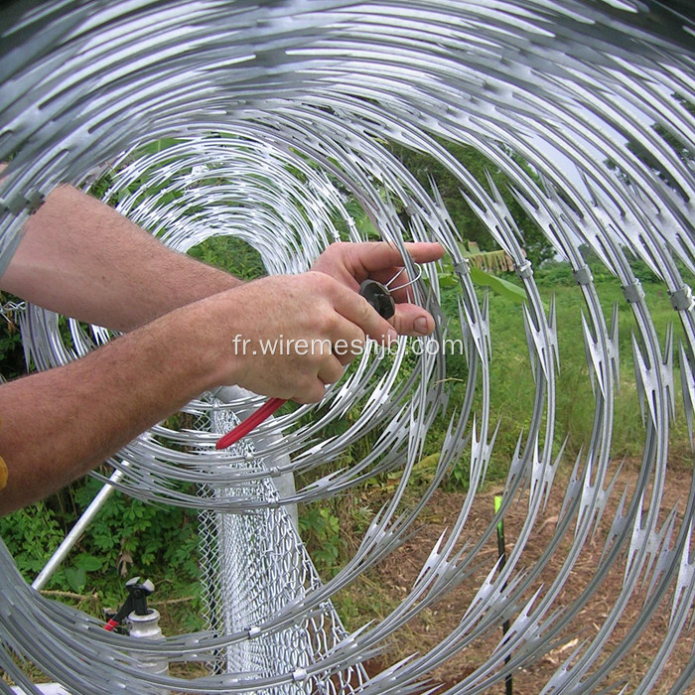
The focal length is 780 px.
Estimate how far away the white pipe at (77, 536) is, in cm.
106.2
